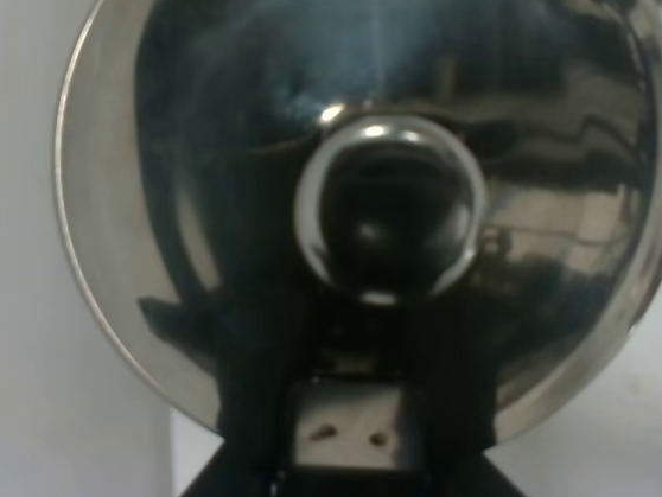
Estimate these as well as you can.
Tell me if the point at <29, 450> is nearer to the camera than 15 centimetres. Answer yes or no. no
Straight-line distance, the point at <29, 450> to the point at <516, 458> in centimeters? Roughly is fine. Say it as you would aloud. twenty-four centimetres
From this vantage point, how far off is the point at <300, 470> in centimeters? Roughly is fine. Say it as you would aloud. nine centimetres
How far do you reckon the point at <645, 327> is from the point at <300, 470> in centimeters? Roughly is fine. Say it as you would aloud. twelve centimetres
